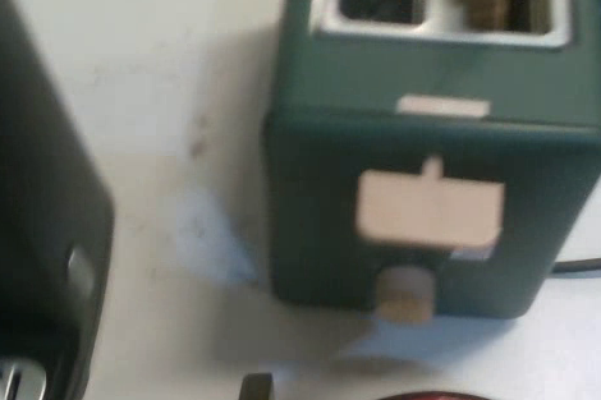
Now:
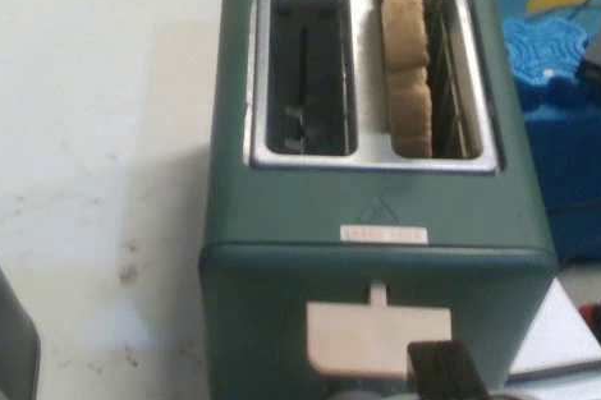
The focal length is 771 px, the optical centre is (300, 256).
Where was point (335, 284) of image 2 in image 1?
[393, 155]
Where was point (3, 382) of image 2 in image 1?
[80, 238]
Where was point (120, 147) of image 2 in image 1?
[194, 24]
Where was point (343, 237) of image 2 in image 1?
[404, 107]
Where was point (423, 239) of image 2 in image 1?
[484, 113]
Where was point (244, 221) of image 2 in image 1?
[308, 89]
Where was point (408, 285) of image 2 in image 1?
[465, 159]
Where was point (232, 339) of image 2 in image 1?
[291, 207]
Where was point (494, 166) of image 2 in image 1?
[565, 42]
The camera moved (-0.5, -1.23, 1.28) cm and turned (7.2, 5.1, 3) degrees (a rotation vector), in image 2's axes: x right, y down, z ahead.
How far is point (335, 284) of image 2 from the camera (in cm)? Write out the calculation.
Match in image 1: (393, 155)
Lens distortion: small
With the camera's turn undone = (393, 155) rotated by (-7.2, -5.1, -3) degrees = (321, 250)
Shift in y = 250 - 284 = -34 px
Pixels from centre = 250 - 256 = -6 px
Depth = (focal length * move down - pixels from centre * move ahead) / shift = (771 * (-1.23) - (-6) * 1.28) / (-34) = (-948.33 - (-7.68)) / (-34) = -940.65 / (-34) = 27.7 cm
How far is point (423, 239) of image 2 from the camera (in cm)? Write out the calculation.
Match in image 1: (484, 113)
Lens distortion: small
With the camera's turn undone = (484, 113) rotated by (-7.2, -5.1, -3) degrees = (406, 206)
Shift in y = 206 - 239 = -33 px
Pixels from centre = 206 - 256 = -50 px
Depth = (focal length * move down - pixels from centre * move ahead) / shift = (771 * (-1.23) - (-50) * 1.28) / (-33) = (-948.33 - (-64)) / (-33) = -884.33 / (-33) = 26.8 cm
